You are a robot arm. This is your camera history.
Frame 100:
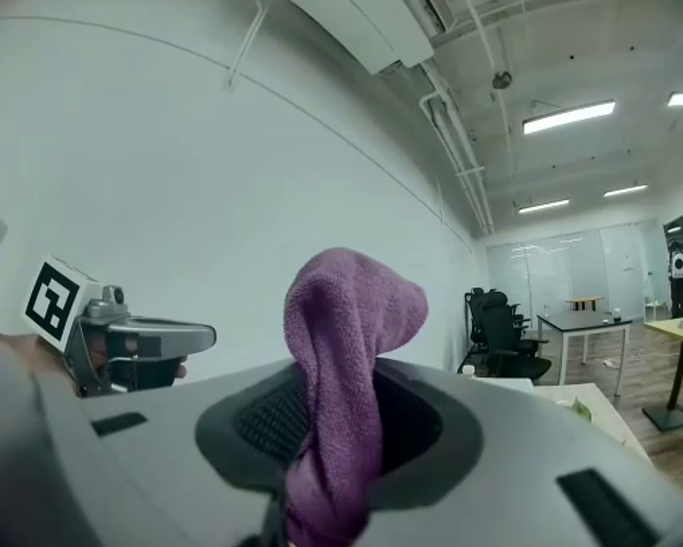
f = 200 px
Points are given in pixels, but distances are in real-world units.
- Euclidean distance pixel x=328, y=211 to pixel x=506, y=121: 2419 mm
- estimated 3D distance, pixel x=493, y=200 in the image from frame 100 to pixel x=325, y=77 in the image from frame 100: 5410 mm
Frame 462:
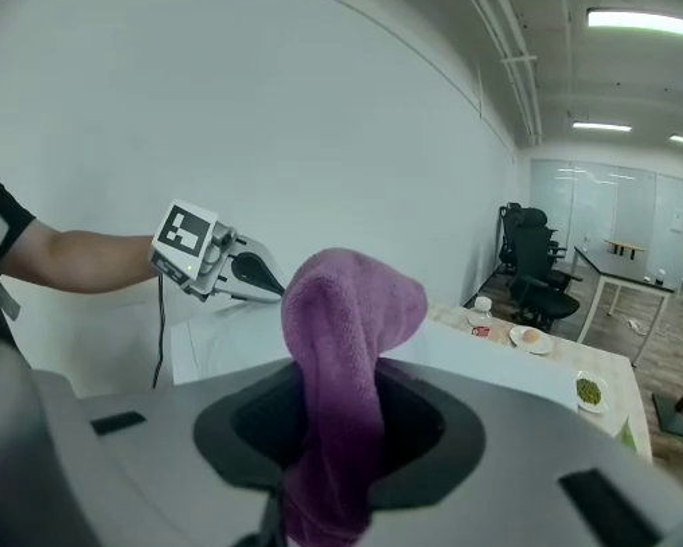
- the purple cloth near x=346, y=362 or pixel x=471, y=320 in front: the purple cloth near x=346, y=362
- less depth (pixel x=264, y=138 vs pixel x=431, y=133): pixel x=264, y=138
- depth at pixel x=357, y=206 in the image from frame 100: 1138 mm
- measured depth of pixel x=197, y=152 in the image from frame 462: 418 mm
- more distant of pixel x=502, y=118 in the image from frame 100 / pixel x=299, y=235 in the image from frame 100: pixel x=502, y=118 in the image from frame 100
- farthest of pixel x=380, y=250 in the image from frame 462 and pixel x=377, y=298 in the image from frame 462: pixel x=380, y=250 in the image from frame 462
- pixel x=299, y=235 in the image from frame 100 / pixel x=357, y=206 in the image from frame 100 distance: 491 mm
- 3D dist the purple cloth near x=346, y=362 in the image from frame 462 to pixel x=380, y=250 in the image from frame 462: 928 mm
